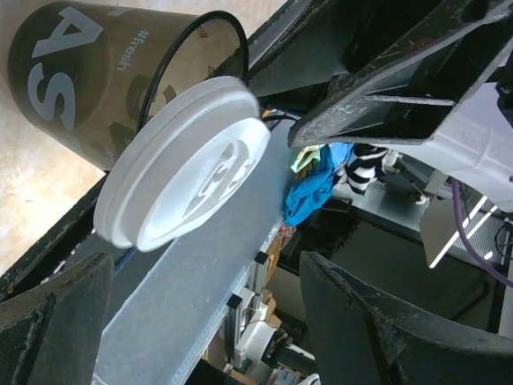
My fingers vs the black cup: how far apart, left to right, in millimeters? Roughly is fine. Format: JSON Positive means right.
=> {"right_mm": -37}
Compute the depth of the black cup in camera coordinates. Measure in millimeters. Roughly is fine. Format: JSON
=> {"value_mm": 144}
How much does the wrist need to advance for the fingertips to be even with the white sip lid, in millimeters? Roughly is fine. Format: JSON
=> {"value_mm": 11}
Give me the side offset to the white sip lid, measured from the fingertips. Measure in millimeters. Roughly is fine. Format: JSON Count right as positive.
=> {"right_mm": -4}
